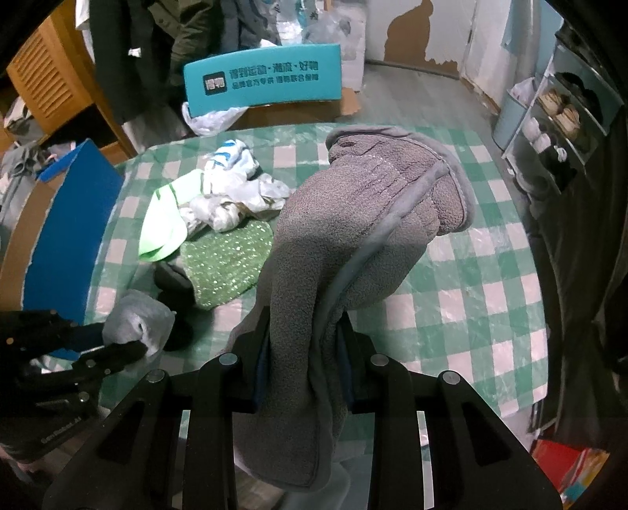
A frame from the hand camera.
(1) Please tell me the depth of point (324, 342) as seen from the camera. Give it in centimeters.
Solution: 9.6 centimeters
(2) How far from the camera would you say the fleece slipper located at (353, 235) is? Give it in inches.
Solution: 3.7 inches
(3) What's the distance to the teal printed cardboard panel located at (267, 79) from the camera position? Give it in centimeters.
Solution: 40.8 centimeters
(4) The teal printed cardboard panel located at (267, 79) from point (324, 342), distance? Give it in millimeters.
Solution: 516 millimeters
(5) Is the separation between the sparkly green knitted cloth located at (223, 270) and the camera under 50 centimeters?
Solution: yes
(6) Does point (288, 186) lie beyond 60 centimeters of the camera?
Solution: no
